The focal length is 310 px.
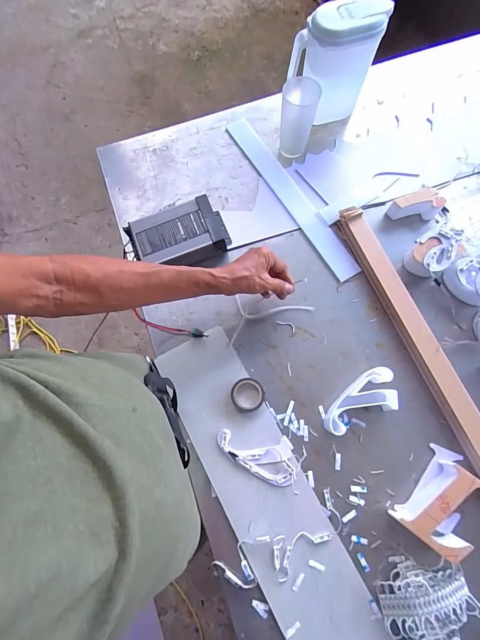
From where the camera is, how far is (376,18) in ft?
1.818

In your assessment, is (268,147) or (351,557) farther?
(268,147)

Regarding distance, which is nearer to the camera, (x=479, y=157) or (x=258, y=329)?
(x=258, y=329)

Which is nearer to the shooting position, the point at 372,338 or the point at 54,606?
the point at 54,606

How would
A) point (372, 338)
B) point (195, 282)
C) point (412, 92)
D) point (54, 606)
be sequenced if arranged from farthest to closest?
point (412, 92), point (372, 338), point (195, 282), point (54, 606)

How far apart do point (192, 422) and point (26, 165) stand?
1.834 m

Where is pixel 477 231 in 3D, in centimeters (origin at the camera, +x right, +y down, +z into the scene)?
(48.8, -18.1, 63.5)

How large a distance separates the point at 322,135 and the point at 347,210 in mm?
232

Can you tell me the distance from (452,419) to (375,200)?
447 millimetres

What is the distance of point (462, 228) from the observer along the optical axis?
63.4cm

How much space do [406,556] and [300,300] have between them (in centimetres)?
44.1

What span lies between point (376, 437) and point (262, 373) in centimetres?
22.1

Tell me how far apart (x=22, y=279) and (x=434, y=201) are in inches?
27.60

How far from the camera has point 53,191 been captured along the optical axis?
1620 millimetres

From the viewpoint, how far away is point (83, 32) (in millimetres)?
1915

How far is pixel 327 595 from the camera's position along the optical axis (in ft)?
1.515

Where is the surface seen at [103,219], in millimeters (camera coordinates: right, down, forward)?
(-685, -503, 1553)

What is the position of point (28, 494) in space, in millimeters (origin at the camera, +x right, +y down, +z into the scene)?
(-153, 125, 223)

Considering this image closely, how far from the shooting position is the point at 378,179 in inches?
26.45

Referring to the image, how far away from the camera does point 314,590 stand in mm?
464

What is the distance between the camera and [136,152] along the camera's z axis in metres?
0.702

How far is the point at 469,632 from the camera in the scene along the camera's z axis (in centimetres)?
44.8

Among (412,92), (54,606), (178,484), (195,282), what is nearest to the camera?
(54,606)
